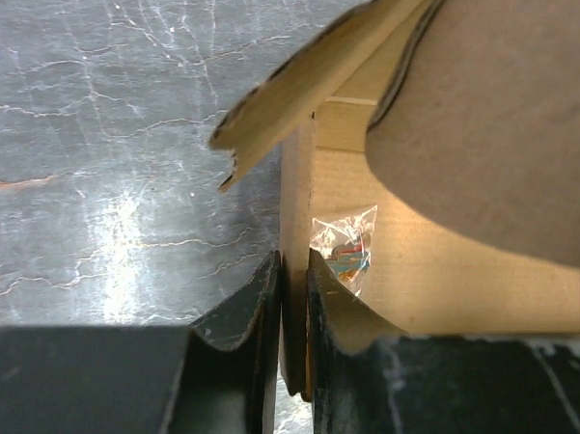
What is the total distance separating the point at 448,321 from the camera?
18.8cm

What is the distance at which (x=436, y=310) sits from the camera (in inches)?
7.36

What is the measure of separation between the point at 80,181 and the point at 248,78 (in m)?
0.081

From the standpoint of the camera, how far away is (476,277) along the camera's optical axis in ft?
0.627

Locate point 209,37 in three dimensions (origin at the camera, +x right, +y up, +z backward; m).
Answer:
(-0.034, 0.077, -0.160)

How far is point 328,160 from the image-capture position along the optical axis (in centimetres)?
17.5

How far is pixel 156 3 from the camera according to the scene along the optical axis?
0.511 ft

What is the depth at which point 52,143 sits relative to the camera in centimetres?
14.9

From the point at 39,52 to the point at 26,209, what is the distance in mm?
61

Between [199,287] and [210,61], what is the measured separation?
0.097 m

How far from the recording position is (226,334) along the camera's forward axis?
74 mm

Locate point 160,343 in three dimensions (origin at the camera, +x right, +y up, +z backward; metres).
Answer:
(-0.012, -0.012, -0.036)

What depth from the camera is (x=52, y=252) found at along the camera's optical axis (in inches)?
5.91

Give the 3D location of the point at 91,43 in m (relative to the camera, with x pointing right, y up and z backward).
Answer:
(-0.080, 0.069, -0.151)

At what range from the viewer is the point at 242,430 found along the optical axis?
0.072 meters

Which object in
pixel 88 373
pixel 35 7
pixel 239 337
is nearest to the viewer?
pixel 88 373

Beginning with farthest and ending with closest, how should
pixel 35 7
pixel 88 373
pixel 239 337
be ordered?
pixel 35 7 → pixel 239 337 → pixel 88 373

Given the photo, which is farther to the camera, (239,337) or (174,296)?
(174,296)

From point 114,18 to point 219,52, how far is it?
1.69 inches

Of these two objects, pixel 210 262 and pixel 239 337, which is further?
pixel 210 262

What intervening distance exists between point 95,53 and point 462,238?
0.614ft

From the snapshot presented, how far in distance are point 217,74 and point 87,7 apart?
56mm

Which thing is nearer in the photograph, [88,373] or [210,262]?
[88,373]
